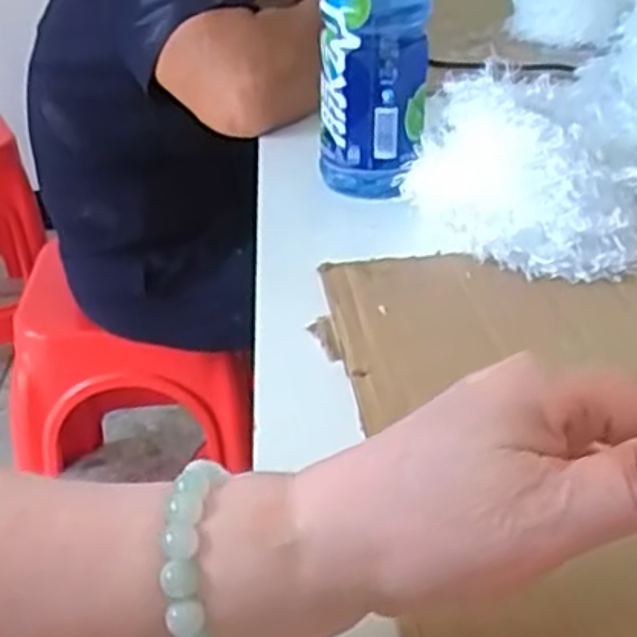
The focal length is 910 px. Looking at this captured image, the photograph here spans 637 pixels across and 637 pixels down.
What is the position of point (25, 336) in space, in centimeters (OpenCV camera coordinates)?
(-37.2, 2.3, 115.4)

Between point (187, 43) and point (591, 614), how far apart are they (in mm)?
587

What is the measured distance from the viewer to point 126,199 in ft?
3.128

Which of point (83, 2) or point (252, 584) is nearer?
point (252, 584)

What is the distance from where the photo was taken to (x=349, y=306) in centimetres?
49.8

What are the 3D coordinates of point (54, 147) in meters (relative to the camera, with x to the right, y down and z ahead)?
(-0.283, -0.183, 0.964)

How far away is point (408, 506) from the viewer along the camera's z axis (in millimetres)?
238

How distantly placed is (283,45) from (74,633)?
1.883 ft

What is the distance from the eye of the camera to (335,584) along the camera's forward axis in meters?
0.241

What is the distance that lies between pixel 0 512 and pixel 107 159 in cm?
70.8

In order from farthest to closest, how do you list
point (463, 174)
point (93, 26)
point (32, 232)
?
point (32, 232), point (93, 26), point (463, 174)

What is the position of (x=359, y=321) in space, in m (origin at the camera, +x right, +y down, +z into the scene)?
(0.022, 0.001, 0.485)

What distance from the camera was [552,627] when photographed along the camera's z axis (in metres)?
0.312

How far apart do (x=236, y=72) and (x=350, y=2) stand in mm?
179

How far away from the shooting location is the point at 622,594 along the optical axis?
1.061 feet

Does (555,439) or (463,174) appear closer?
(555,439)

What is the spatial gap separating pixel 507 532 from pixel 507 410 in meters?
0.033

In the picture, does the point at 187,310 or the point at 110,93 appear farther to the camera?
the point at 187,310

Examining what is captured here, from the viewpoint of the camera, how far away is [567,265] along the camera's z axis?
0.514 metres

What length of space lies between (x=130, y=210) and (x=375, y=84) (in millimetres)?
448

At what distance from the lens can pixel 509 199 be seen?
0.526m

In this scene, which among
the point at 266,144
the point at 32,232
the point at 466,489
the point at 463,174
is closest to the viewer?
the point at 466,489

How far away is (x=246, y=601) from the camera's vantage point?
0.794 feet
